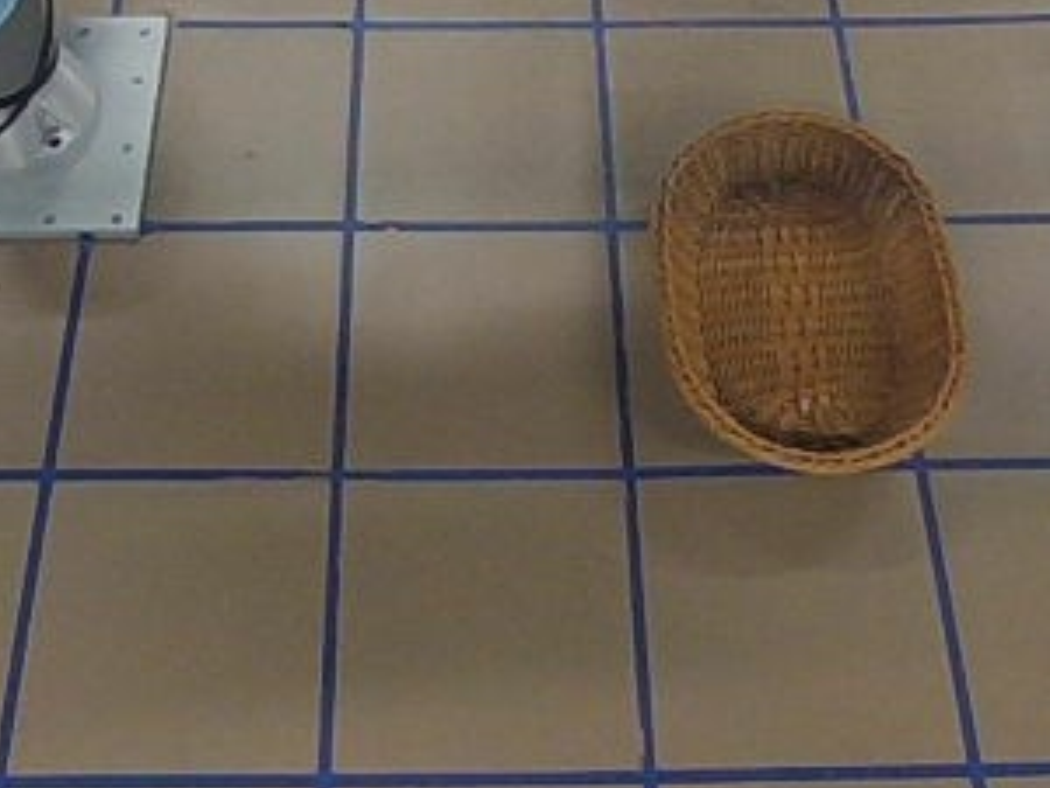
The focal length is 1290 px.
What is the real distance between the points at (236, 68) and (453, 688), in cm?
63.4
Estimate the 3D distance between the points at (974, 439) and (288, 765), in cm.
60.9
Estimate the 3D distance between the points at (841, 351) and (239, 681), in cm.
55.8
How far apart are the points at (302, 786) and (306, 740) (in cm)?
3.2
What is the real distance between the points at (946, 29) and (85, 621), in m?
0.974
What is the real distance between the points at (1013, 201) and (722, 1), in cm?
34.5
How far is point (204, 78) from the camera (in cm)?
126.7
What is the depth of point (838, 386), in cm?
107.9
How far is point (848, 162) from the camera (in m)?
1.156
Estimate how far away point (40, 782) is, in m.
0.948
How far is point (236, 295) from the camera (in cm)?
114.9
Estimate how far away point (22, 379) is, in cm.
111.1
